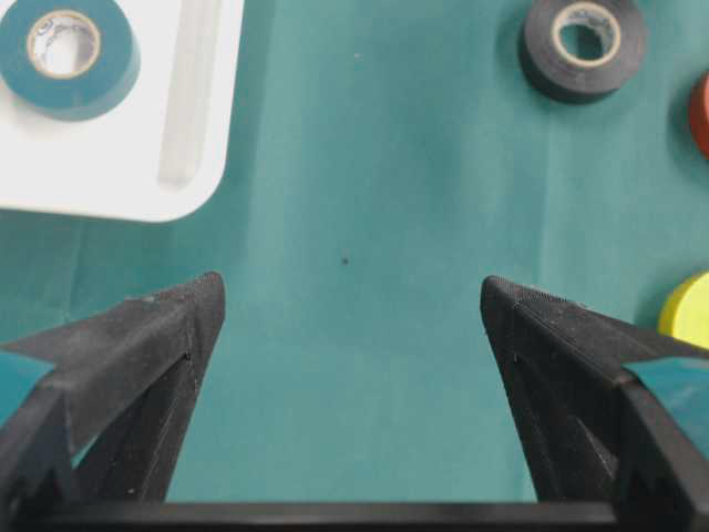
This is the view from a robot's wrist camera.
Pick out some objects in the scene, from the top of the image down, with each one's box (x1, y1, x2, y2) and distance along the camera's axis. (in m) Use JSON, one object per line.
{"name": "teal tape roll", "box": [0, 0, 140, 121], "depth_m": 0.380}
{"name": "black tape roll", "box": [520, 0, 647, 103], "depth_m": 0.376}
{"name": "white plastic tray", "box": [0, 0, 244, 222], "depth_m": 0.378}

